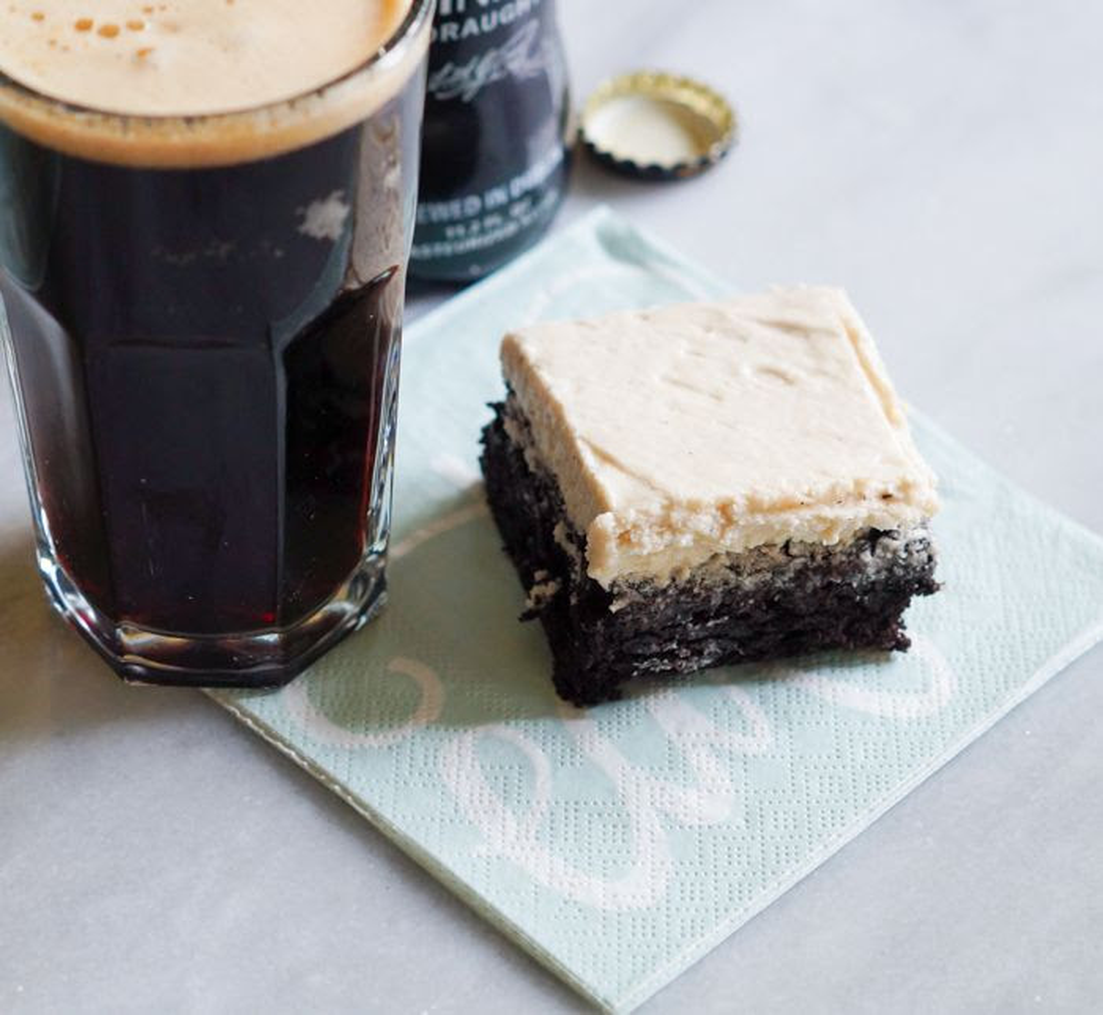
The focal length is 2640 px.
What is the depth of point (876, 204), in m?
0.54
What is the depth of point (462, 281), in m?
0.51
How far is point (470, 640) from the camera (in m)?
0.45
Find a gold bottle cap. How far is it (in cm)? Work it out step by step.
Location: (657, 126)
Endpoints: (582, 122), (736, 130)
Apparent size = sqrt((736 - 582)^2 + (130 - 122)^2) = 154 px
Physical size ≈ 3.2 cm
Depth = focal length * physical size / apparent size = 2640 * 3.2 / 154 = 54.9 cm
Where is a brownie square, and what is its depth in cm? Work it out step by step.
Location: (728, 525)
Endpoints: (486, 484), (933, 490)
Apparent size = sqrt((933 - 486)^2 + (490 - 484)^2) = 447 px
Physical size ≈ 7.3 cm
Depth = focal length * physical size / apparent size = 2640 * 7.3 / 447 = 43.1 cm
